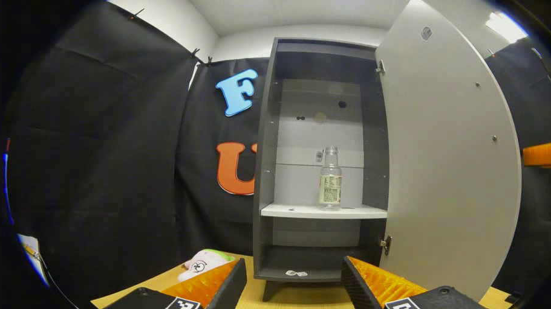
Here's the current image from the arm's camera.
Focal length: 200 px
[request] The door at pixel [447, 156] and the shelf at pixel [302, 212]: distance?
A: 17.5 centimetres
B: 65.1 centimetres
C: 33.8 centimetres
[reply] C
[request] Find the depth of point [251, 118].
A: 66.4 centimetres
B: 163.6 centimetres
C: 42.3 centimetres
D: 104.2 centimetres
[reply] D
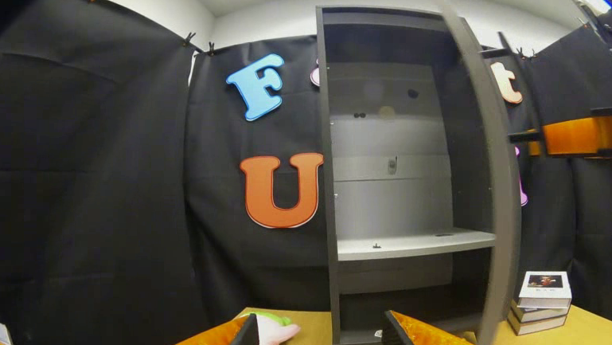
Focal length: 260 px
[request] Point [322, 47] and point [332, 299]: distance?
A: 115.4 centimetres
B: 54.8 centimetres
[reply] B
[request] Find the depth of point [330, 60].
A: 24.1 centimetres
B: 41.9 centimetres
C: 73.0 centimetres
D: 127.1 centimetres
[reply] C
